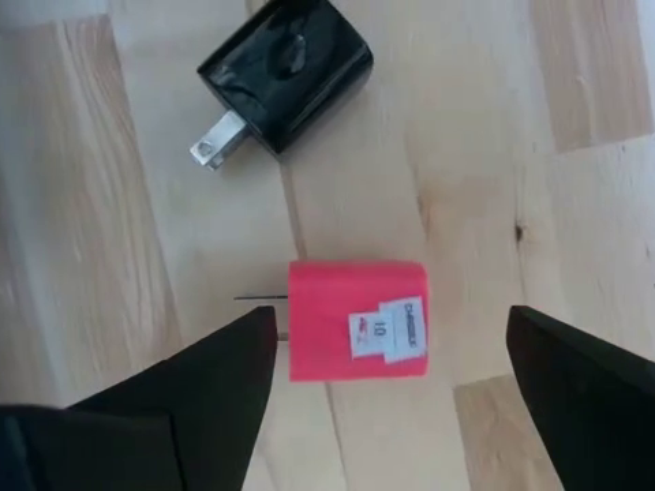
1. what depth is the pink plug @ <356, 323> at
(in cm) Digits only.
11.9
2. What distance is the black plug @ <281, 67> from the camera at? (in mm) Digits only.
117
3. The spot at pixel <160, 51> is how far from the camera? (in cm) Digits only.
14.8
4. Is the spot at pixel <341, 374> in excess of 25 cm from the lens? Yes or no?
No.
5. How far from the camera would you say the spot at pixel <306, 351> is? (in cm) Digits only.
12.0
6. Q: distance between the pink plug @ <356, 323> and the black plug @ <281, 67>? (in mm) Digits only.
71
